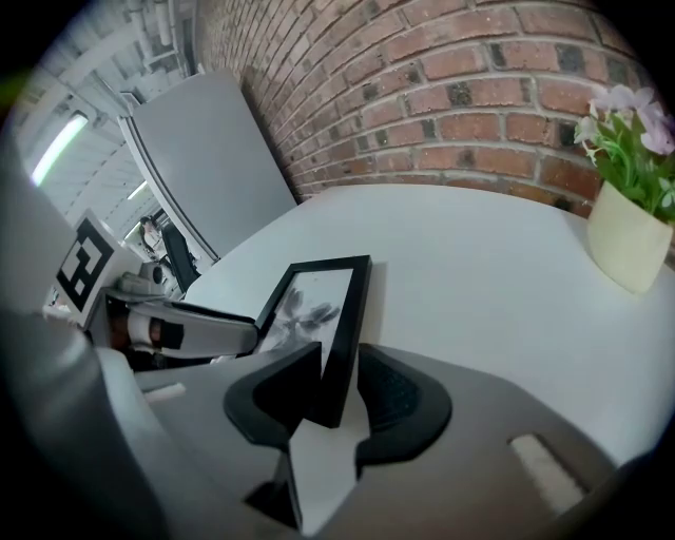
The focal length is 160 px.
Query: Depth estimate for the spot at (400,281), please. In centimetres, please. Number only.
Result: 14.7
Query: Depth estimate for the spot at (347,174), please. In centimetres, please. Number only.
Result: 48.4
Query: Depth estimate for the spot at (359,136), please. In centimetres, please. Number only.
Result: 35.0
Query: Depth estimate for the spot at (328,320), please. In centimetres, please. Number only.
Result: 13.8
